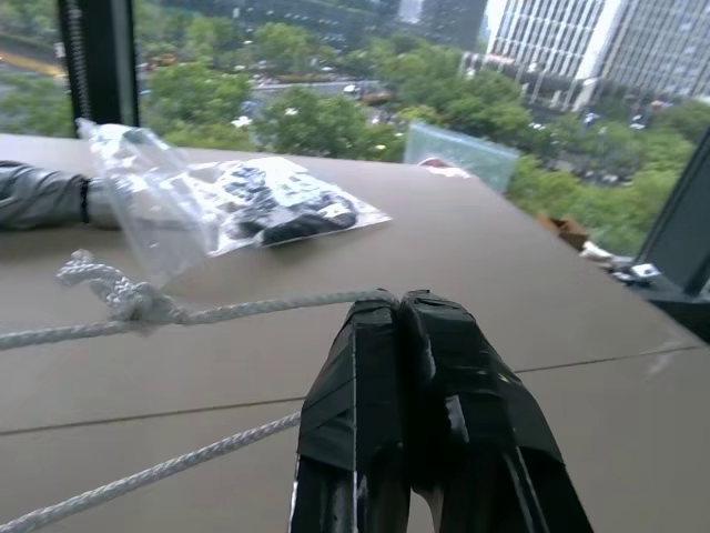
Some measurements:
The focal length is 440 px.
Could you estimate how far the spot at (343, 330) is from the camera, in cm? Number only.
8.4
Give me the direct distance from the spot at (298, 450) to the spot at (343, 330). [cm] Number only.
2.7
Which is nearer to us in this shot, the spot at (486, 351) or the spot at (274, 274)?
spot at (486, 351)
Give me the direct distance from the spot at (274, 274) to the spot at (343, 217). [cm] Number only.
12.0
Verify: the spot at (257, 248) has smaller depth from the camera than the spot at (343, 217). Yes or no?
yes
